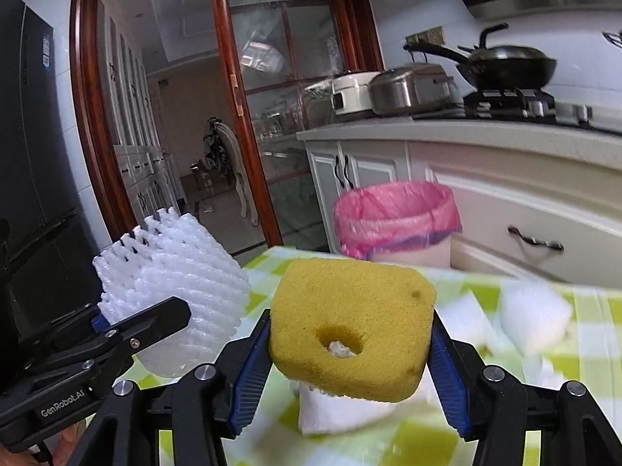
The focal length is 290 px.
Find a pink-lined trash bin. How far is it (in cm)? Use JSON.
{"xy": [406, 222], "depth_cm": 47.5}
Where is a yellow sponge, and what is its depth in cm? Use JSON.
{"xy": [371, 308], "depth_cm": 10.8}
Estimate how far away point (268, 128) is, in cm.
142.6
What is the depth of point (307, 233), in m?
1.725
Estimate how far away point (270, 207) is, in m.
1.514
